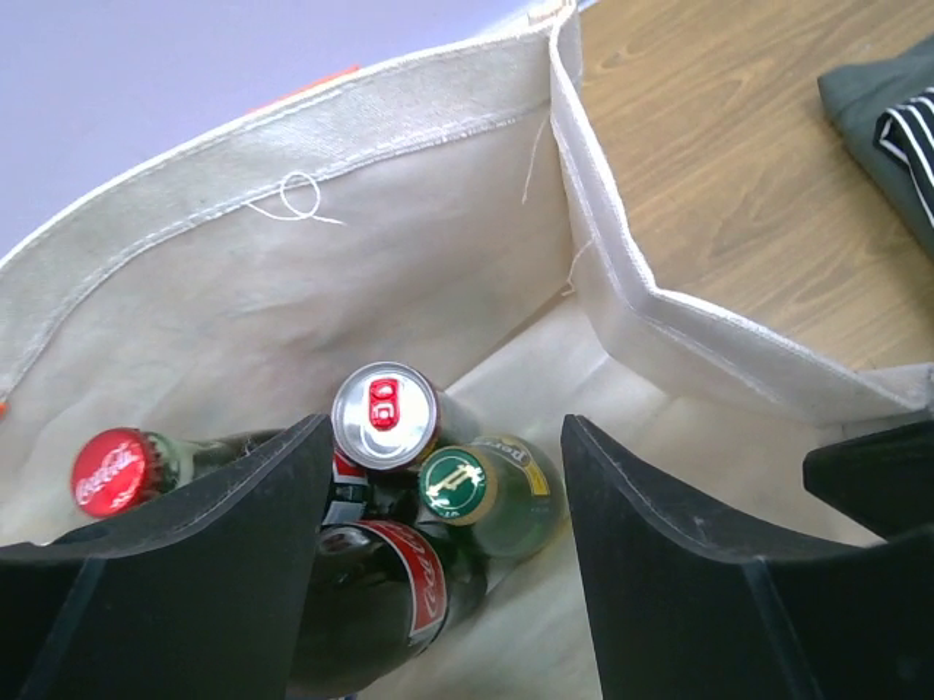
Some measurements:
My fingers vs the red cap seen at (111,473): how far apart, left to right in millimetres?
99 mm to the left

left or right to line up w/ the bottle seen at (390,584)?
Left

Verify: TCP axis passes within 50 mm of the can seen at (390,416). (yes/no)
No

